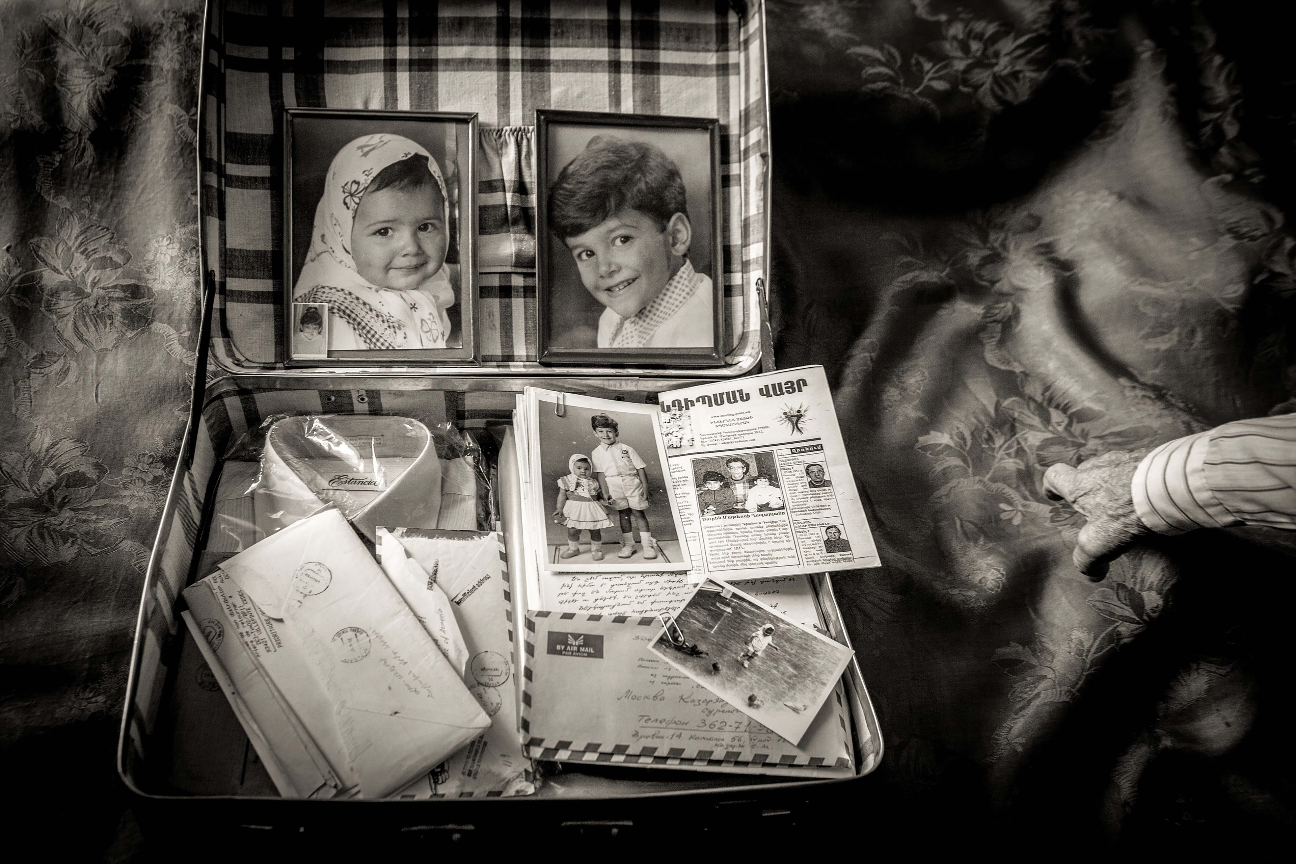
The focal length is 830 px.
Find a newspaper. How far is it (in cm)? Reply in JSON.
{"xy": [763, 477], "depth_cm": 62.2}
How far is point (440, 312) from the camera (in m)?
0.655
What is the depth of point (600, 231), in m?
0.674
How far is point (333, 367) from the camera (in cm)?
64.0
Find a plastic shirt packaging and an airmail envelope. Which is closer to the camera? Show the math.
Plastic shirt packaging: pixel (350, 476), depth ≈ 63.1 cm
Airmail envelope: pixel (644, 702), depth ≈ 52.7 cm
Depths: 52.7 < 63.1
Closer to the camera: airmail envelope
